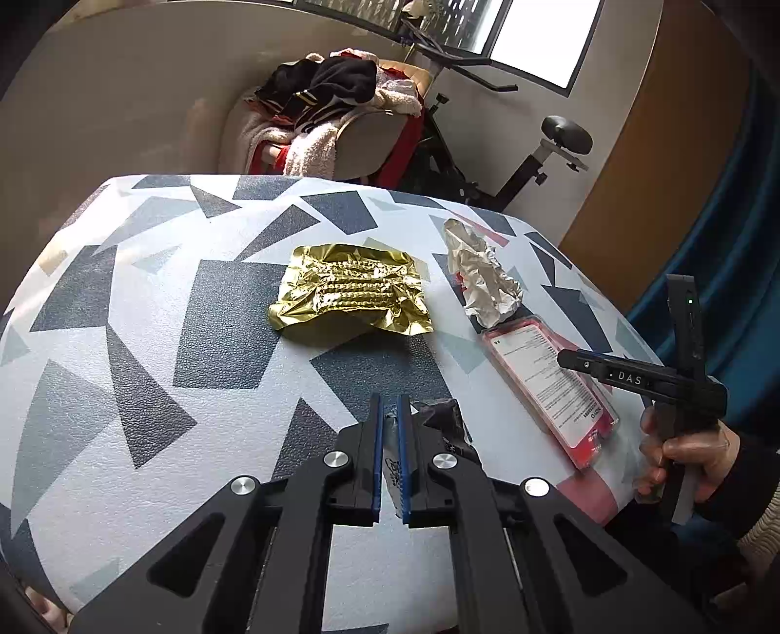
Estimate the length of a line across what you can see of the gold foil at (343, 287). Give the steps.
True size ≈ 12.7 cm
Endpoints: (280, 285), (421, 291)
Size in pixels = sqrt((421 - 280)^2 + (291 - 285)^2) = 141 px
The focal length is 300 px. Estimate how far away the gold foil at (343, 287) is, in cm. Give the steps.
Depth = focal length * true size / size in pixels = 300 * 12.7 / 141 = 27.0 cm
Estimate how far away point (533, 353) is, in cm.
28.9
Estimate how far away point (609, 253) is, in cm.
61.7
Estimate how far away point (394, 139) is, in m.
0.843
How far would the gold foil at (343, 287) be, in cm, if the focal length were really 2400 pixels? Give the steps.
Depth = focal length * true size / size in pixels = 2400 * 12.7 / 141 = 216.2 cm
